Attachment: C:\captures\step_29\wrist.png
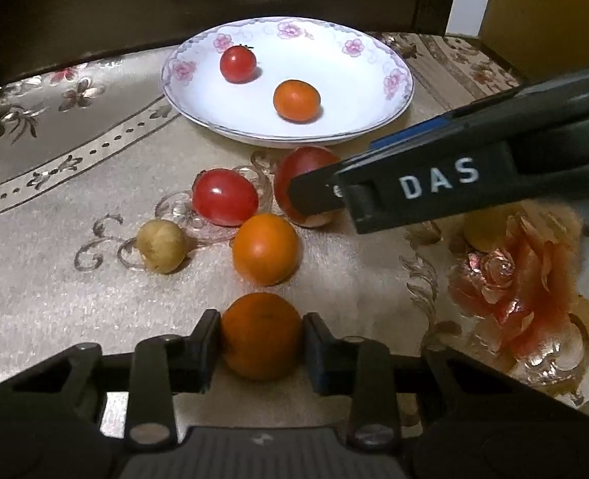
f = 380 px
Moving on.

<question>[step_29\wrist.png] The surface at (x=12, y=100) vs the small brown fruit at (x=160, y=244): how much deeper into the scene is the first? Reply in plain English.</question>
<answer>I'd say 0.095 meters.</answer>
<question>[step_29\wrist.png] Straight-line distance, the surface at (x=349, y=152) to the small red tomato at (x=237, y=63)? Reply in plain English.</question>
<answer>About 0.111 meters apart.</answer>
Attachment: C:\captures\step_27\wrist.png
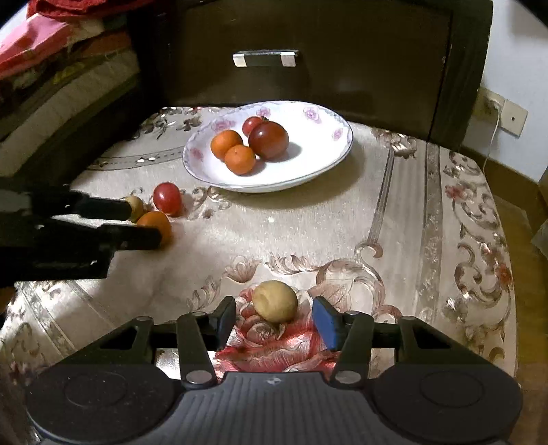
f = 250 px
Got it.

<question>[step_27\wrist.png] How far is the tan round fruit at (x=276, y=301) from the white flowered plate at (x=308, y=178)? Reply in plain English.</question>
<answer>Best guess: 0.110 meters.</answer>
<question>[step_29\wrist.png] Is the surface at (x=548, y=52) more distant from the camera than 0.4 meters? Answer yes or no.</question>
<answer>yes</answer>
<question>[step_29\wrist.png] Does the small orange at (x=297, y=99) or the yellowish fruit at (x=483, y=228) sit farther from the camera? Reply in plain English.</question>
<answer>The small orange, by depth.</answer>
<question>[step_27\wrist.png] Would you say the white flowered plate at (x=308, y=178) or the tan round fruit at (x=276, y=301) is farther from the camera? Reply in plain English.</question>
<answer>The white flowered plate, it's more distant.</answer>
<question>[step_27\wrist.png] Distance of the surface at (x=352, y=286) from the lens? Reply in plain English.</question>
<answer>Its depth is about 0.174 meters.</answer>
